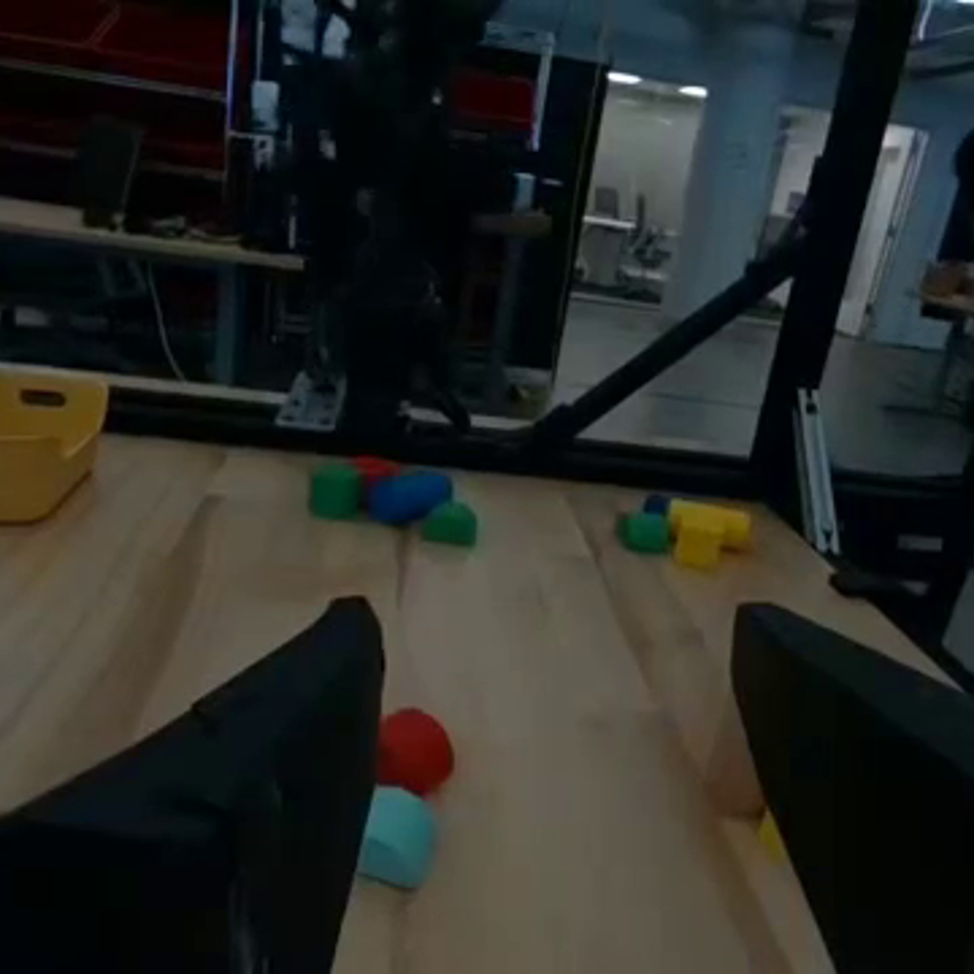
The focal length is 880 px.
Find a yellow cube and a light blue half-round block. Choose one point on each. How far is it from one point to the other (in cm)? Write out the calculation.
Yellow cube: pixel (699, 528), depth ≈ 64.7 cm
Light blue half-round block: pixel (399, 815), depth ≈ 32.4 cm
Offset across the image ≈ 21.0 cm
Depth offset = 64.7 - 32.4 = 32.3 cm
Total distance = sqrt(offset across the image^2 + depth offset^2) = sqrt(21.0^2 + 32.3^2) = 38.5 cm
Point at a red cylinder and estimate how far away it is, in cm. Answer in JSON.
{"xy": [418, 761], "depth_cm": 36.2}
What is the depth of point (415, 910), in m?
0.304
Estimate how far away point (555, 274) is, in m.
3.485
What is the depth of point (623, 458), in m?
0.820
